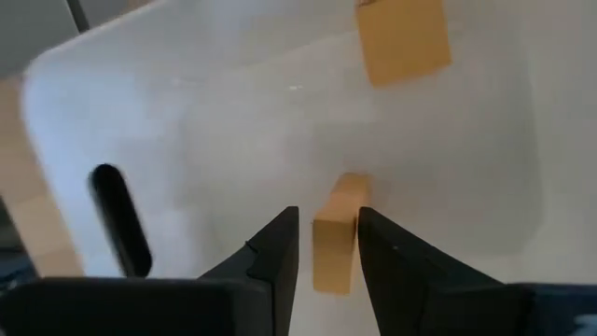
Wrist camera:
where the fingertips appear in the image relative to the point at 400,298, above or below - above
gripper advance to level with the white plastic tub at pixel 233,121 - 63 mm
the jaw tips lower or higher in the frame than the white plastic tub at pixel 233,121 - lower
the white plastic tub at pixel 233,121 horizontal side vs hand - left
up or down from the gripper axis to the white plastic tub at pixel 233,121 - up
